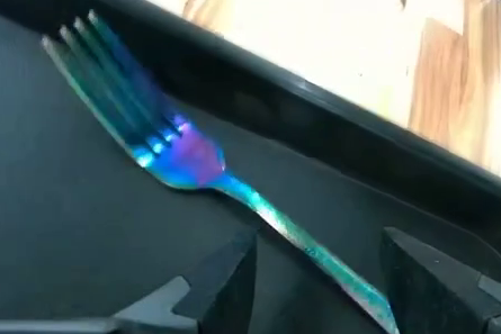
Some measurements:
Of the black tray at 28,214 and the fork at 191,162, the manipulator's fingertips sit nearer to the fork.
